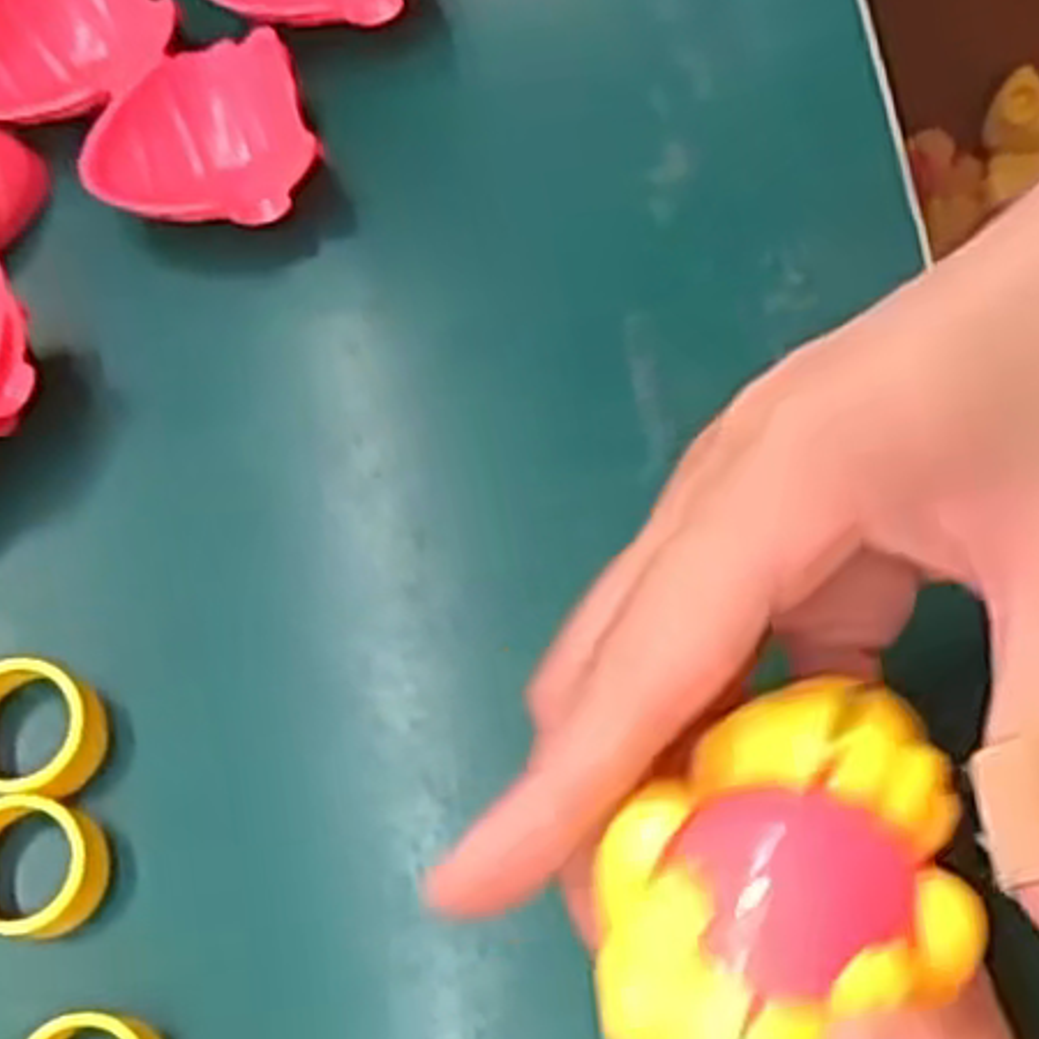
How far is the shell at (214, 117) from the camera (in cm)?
31.0
